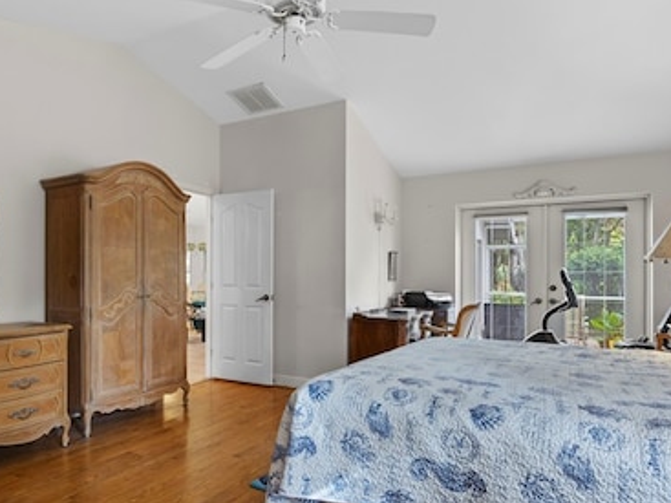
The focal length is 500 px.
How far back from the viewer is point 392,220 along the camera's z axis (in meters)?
5.75

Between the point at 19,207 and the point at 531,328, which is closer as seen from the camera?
the point at 19,207

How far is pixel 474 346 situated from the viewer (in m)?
2.75

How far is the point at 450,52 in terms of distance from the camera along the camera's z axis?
3.87m

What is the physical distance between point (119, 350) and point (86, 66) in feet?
7.27

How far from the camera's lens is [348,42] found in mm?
3869

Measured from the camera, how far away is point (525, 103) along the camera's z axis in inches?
175

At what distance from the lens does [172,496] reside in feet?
7.57

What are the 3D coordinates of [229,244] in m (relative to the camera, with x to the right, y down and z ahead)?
(-1.11, -0.06, 5.01)

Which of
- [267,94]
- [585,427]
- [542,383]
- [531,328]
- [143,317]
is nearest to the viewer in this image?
[585,427]

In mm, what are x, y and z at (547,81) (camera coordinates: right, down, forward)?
(1600, -1290, 4143)

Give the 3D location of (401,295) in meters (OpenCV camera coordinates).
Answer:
(0.70, 0.51, 5.59)

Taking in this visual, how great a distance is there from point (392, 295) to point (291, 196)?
1.73 m

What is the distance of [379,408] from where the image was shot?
1.72 m

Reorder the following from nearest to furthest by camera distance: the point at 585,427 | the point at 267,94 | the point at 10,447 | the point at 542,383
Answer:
the point at 585,427
the point at 542,383
the point at 10,447
the point at 267,94

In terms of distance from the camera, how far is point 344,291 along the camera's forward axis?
452 centimetres

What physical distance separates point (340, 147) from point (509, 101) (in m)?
1.43

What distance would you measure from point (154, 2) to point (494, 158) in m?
3.61

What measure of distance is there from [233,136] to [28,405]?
128 inches

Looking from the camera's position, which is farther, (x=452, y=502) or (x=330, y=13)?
(x=330, y=13)

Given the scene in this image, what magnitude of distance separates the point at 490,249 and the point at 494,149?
1.17m

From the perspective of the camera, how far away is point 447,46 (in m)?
3.82

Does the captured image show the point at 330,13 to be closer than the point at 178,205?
Yes
